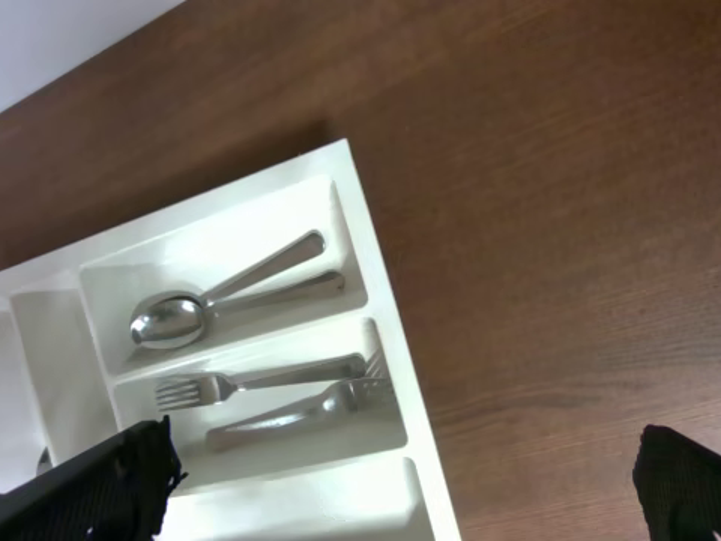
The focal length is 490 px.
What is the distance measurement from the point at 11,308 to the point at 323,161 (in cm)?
32.0

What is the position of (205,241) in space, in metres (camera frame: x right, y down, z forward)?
(-0.130, -0.025, 0.423)

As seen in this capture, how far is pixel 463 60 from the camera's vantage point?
360 mm

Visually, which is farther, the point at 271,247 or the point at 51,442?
the point at 51,442

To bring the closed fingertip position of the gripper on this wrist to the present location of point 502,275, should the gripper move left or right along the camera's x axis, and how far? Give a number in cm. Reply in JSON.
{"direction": "right", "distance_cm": 9.9}

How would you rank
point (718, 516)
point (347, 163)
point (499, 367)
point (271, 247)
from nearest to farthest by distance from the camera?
1. point (718, 516)
2. point (347, 163)
3. point (499, 367)
4. point (271, 247)

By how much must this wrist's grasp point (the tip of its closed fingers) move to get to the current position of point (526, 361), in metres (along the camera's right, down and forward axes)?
(0.116, 0.033, 0.259)

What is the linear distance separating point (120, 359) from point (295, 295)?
0.527 feet

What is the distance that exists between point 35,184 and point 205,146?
19.9 cm

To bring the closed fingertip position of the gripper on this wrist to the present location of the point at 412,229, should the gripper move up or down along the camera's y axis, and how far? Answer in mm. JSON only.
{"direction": "up", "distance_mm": 67}

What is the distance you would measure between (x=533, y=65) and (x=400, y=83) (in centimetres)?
10.1

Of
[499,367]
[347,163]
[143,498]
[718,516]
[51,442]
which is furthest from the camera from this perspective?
[51,442]

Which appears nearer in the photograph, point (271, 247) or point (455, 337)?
point (455, 337)

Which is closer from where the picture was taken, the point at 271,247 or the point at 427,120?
the point at 427,120

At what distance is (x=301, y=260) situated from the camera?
1.334 feet

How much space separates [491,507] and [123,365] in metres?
0.323

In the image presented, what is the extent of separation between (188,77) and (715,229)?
0.437 metres

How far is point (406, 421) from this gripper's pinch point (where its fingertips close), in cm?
24.8

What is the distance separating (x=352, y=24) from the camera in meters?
0.389

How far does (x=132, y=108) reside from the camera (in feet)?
1.524

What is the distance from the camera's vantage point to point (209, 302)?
17.23 inches

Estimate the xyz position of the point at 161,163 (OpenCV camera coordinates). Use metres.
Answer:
(-0.179, -0.097, 0.456)

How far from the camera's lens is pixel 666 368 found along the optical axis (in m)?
0.322

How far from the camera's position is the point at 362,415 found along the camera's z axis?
39.3 centimetres

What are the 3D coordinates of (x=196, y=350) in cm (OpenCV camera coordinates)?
(-13.5, 6.7, 41.6)

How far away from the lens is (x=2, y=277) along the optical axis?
0.456 meters

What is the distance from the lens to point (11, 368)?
50.3cm
